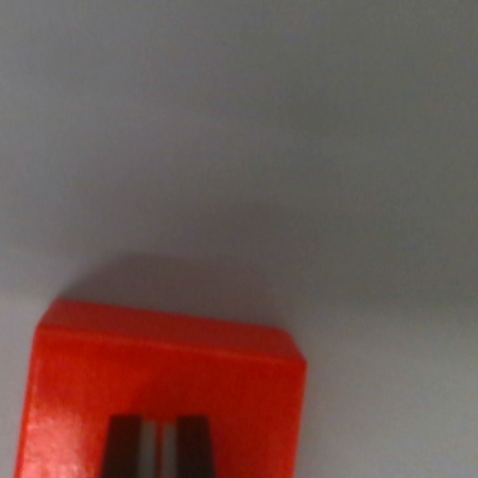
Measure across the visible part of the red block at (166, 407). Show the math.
Real span ≈ 4.3 cm
Edge pixels: (27, 390), (298, 425)
Apparent span = √((298 − 27)² + (425 − 390)²) = 273 px
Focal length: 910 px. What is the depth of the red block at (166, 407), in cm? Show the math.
Depth = focal length × real span / apparent span = 910 × 4.3 / 273 = 14.3 cm
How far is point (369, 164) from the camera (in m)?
0.16
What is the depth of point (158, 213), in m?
0.16
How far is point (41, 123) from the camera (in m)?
0.16
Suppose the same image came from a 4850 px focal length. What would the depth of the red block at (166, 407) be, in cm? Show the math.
Depth = focal length × real span / apparent span = 4850 × 4.3 / 273 = 76.4 cm
